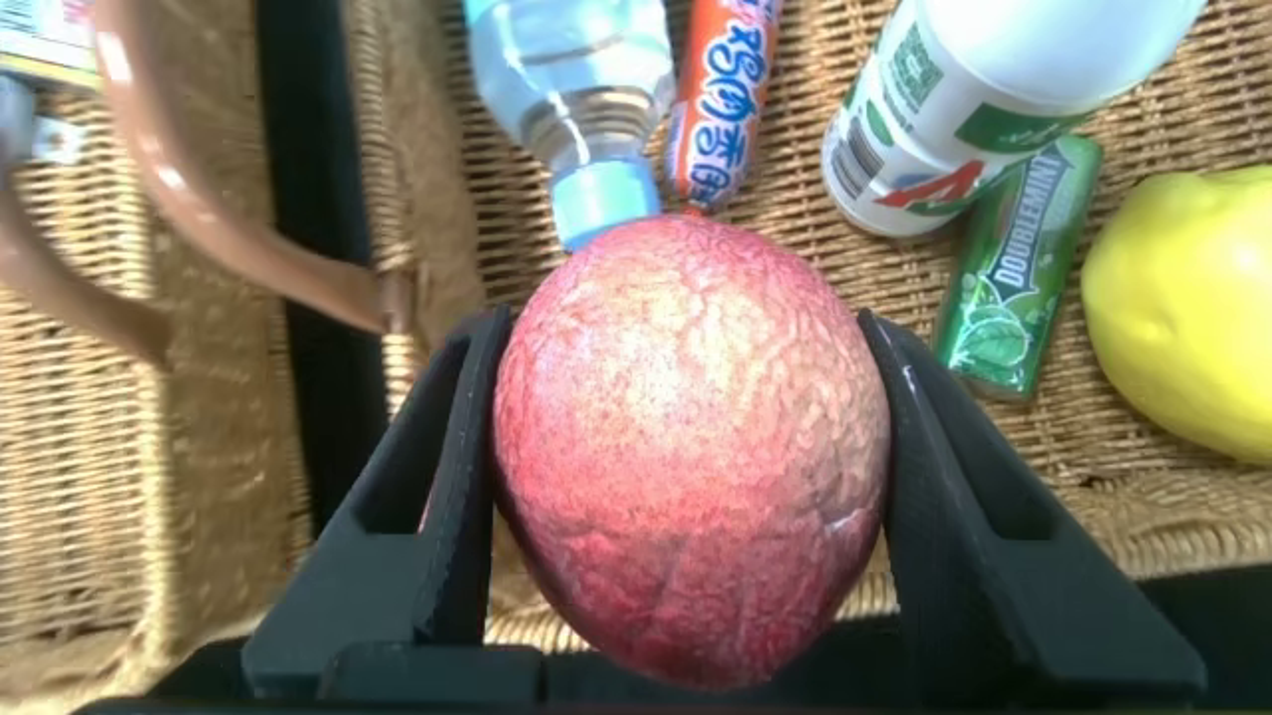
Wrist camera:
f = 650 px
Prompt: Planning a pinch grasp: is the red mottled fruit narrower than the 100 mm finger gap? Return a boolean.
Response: True

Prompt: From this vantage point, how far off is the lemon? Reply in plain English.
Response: It's about 158 mm away.

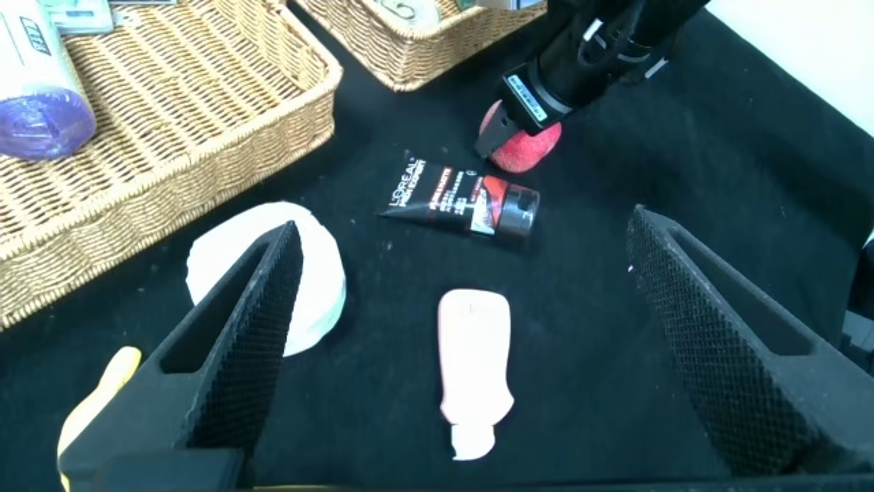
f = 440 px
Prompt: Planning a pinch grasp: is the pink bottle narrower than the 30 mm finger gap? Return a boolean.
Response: False

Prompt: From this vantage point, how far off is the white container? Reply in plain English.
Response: It's about 298 mm away.

